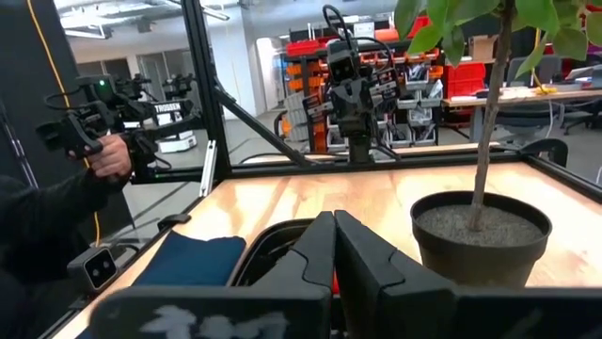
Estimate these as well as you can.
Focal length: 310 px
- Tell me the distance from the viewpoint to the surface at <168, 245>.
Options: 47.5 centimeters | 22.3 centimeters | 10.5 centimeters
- 47.5 centimeters
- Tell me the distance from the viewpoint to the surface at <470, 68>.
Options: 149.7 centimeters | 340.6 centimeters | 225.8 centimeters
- 225.8 centimeters
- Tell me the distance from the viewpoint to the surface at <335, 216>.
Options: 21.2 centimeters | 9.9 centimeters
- 9.9 centimeters
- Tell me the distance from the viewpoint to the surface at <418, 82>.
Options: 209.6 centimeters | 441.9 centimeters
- 209.6 centimeters
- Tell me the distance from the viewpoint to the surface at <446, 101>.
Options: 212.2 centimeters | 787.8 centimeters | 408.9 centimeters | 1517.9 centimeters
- 212.2 centimeters
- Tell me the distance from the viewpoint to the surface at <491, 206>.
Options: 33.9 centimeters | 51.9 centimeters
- 33.9 centimeters
